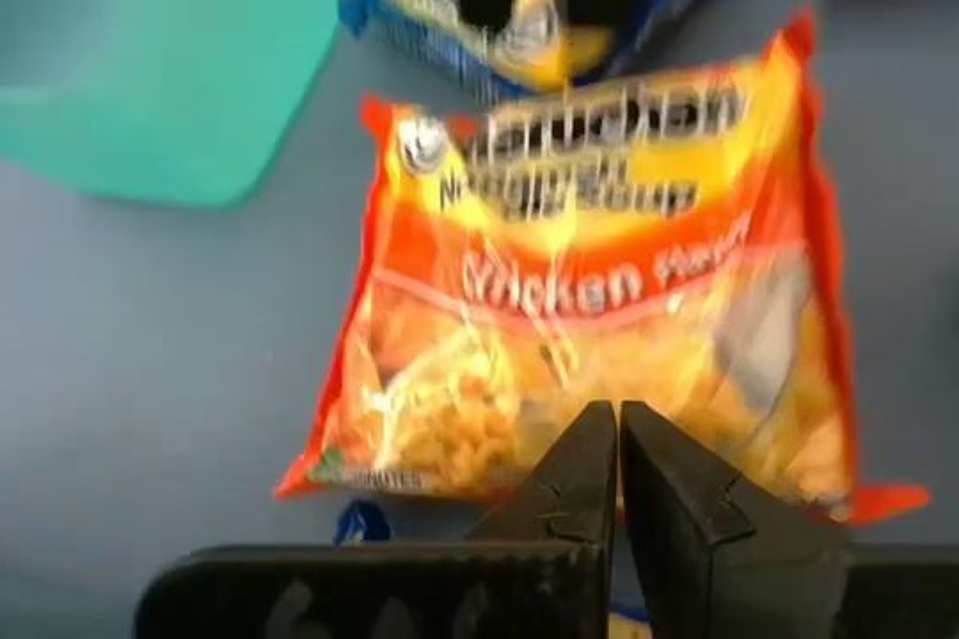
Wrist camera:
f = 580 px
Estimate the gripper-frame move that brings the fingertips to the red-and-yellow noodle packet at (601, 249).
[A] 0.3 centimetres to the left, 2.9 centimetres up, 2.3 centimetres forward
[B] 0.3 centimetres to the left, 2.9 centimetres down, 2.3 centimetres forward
[A] 0.3 centimetres to the left, 2.9 centimetres up, 2.3 centimetres forward
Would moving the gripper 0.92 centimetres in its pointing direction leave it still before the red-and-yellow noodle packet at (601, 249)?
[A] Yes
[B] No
[A] Yes
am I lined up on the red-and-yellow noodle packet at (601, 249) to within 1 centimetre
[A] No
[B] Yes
[A] No
